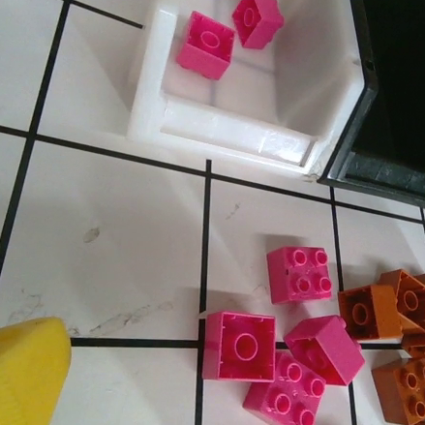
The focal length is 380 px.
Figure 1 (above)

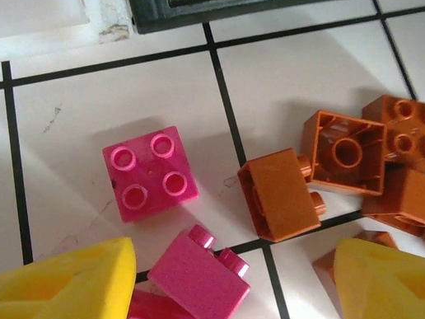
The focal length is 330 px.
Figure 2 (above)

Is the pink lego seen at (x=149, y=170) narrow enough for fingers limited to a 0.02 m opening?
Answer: no
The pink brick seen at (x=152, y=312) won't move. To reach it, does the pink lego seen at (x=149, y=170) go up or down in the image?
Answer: down
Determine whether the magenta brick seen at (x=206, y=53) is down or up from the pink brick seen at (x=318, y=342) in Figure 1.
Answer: up
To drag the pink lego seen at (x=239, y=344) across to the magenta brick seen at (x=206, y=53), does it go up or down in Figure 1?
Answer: up
